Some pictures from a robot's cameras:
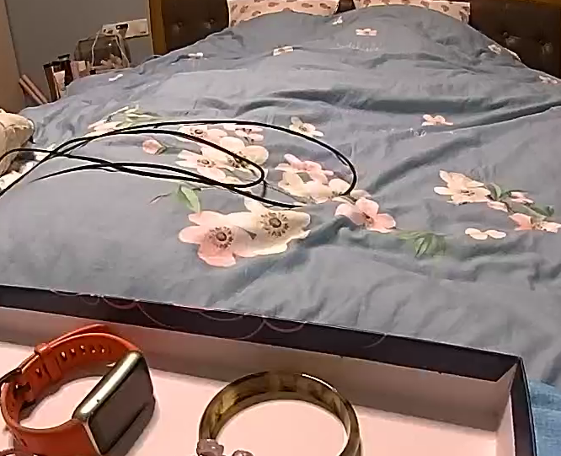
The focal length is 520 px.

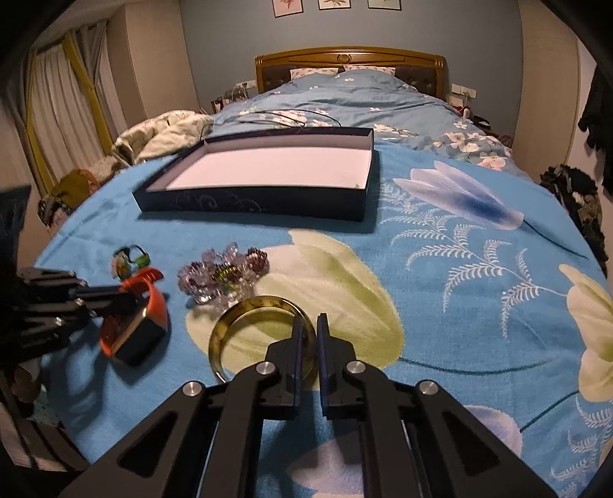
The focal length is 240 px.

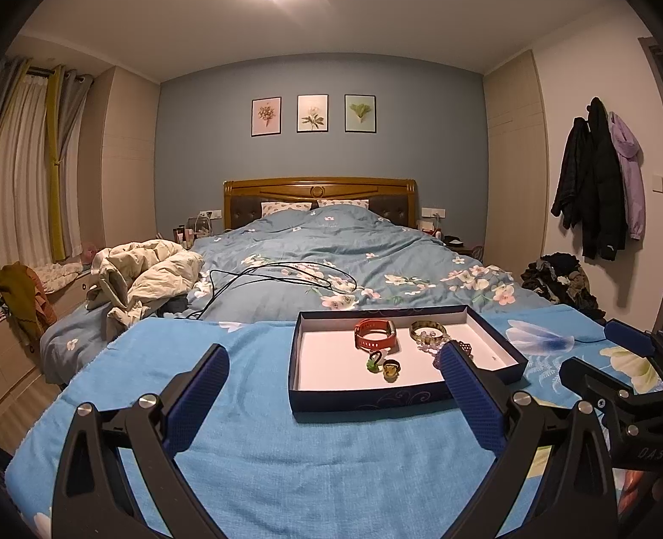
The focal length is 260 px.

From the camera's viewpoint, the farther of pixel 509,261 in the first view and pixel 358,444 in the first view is pixel 509,261 in the first view.
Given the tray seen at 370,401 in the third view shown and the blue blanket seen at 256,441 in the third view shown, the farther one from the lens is the tray.
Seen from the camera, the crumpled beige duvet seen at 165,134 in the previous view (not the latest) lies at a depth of 28.4 inches.
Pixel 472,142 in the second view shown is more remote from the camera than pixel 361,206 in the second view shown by 14.1 inches.
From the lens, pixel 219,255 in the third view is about 48.7 inches away.
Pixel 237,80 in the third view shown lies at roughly 80.5 inches from the camera.
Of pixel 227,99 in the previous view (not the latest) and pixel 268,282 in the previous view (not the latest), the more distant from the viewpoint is pixel 227,99 in the previous view (not the latest).
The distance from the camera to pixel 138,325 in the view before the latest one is 4.6 inches.
